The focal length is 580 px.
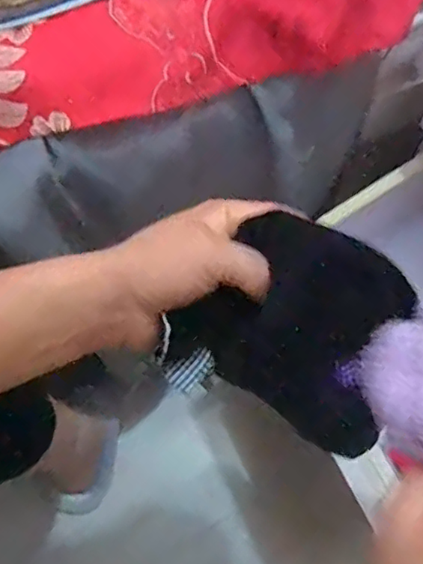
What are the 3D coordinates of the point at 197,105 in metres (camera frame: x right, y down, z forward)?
(-0.009, -0.123, 0.404)

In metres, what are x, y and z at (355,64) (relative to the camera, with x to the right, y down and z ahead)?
(0.108, -0.163, 0.426)

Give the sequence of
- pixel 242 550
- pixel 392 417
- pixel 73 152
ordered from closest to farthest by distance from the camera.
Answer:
pixel 392 417, pixel 73 152, pixel 242 550

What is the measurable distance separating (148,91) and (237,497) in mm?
517

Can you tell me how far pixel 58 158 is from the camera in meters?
0.386

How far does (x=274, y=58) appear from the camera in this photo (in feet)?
1.317

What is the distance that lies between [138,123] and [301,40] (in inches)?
5.02

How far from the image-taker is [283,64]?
40.7cm

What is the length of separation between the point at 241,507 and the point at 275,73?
1.708 ft

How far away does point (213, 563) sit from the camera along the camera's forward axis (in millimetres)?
696

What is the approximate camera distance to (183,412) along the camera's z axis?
0.754m

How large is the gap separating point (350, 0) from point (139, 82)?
158mm

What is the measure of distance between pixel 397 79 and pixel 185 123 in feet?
0.606

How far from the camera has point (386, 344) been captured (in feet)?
0.787

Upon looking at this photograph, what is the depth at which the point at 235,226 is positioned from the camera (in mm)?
304

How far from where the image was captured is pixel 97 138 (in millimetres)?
389

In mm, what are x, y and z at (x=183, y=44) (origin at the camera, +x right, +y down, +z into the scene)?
(-18, -160, 389)

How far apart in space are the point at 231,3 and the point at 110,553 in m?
0.621

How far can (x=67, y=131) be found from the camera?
379 millimetres

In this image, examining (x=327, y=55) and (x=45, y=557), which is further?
(x=45, y=557)

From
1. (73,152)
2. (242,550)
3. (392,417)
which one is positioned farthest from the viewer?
(242,550)

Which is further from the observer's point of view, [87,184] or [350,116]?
[350,116]
